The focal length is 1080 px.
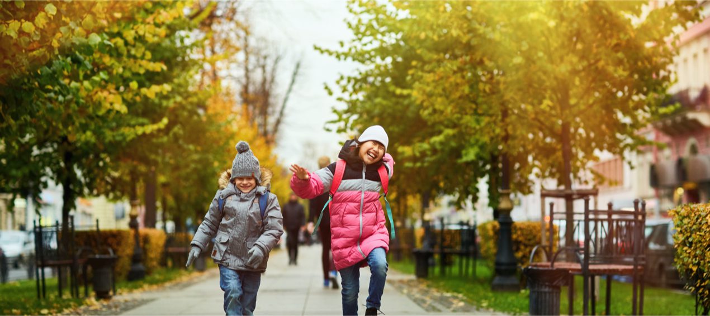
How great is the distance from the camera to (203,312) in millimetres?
13047

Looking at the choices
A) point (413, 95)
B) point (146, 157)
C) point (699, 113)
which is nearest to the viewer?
point (413, 95)

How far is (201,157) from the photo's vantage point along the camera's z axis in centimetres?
2770

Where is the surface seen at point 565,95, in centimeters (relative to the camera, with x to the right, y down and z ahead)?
(316, -94, 1623)

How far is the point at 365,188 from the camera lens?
8.65 metres

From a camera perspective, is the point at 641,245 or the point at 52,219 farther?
the point at 52,219

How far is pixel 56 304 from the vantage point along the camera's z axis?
14312mm

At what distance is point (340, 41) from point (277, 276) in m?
5.31

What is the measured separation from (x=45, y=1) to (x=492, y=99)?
7682 millimetres

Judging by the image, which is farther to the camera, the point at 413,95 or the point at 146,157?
the point at 146,157

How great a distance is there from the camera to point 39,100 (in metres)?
11.7

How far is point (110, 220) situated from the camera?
72.6m

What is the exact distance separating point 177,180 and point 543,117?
16.1 m

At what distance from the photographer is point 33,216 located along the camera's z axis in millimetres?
63188

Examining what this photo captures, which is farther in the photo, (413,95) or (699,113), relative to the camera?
(699,113)

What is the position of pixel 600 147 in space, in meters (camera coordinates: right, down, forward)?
(4.31, -0.18, 19.03)

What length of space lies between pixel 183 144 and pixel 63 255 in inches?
352

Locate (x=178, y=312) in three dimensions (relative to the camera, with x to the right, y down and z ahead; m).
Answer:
(-2.16, 1.89, 13.26)

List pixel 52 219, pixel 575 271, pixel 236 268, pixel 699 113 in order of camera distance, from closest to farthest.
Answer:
pixel 236 268 < pixel 575 271 < pixel 699 113 < pixel 52 219

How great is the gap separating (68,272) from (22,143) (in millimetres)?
7230

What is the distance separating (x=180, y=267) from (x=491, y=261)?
13.5 metres

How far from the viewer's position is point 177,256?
30.3 m

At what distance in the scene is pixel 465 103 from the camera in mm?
16688
